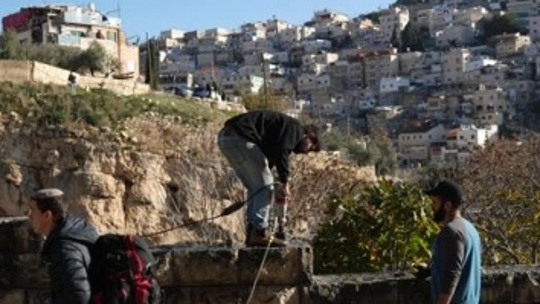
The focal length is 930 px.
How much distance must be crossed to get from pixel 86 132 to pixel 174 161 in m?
4.13

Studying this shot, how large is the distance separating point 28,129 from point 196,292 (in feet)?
120

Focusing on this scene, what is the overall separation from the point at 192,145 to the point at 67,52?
21843 mm

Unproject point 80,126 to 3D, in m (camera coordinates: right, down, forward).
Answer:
(-8.48, -1.16, 41.51)

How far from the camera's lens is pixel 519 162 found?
16.9 m

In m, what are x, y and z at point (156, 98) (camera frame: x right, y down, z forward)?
(-5.77, -2.70, 47.45)

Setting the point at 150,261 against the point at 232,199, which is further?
the point at 232,199

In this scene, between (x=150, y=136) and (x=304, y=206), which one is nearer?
(x=304, y=206)

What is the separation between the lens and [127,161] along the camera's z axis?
133ft

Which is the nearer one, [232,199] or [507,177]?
[507,177]

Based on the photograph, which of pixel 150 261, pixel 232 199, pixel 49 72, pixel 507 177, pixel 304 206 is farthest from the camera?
pixel 49 72

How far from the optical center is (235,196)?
132ft

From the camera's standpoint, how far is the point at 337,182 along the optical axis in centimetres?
2150

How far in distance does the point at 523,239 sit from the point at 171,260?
21.6 ft

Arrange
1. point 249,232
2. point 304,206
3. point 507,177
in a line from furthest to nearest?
point 304,206 > point 507,177 > point 249,232

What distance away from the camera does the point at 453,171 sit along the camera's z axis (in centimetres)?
2039

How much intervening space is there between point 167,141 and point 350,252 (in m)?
34.8

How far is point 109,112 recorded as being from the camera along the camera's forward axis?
42.9 metres

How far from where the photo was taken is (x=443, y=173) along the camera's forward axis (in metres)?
23.1

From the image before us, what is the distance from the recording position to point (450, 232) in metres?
6.06

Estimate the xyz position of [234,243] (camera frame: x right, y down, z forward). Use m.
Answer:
(-0.27, 0.69, 6.99)

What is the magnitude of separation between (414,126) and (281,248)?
245ft

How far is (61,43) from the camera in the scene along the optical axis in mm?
73569
